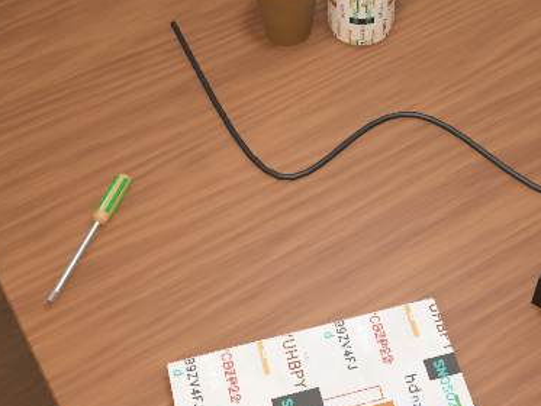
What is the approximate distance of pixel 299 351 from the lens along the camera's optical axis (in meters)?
0.827

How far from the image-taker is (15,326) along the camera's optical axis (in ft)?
5.086

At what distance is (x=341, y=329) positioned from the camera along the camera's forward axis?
835mm

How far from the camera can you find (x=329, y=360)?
2.694ft

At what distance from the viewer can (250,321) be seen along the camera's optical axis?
0.857 metres

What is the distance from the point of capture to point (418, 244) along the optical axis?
0.888m

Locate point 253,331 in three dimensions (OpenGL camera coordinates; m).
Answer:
(-0.014, -0.104, -0.852)

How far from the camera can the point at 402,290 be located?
2.837 feet

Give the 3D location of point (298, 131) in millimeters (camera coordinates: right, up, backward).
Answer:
(26, 67, -960)

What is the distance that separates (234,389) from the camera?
31.99 inches

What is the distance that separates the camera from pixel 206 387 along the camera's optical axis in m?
0.815

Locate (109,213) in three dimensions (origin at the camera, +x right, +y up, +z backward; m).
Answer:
(-0.140, -0.009, -0.909)
